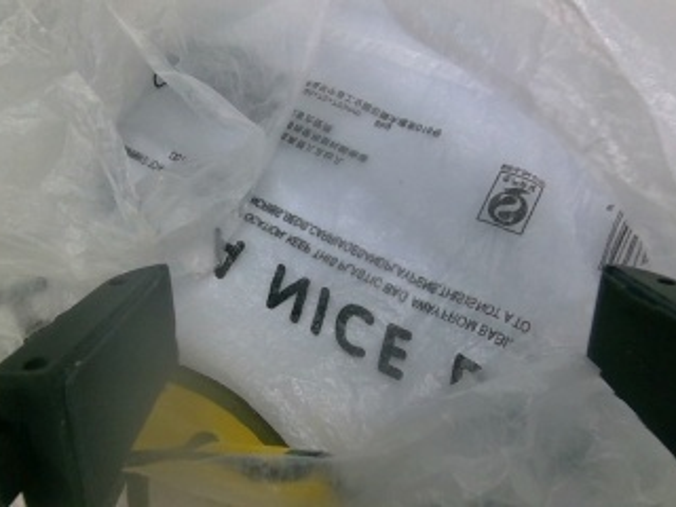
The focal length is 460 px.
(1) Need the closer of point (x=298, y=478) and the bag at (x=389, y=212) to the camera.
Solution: Should be point (x=298, y=478).
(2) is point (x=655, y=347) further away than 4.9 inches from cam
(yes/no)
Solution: No.
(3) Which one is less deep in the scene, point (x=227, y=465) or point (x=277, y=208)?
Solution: Looks like point (x=227, y=465).
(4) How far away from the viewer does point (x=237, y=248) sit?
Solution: It's 6.2 inches away.
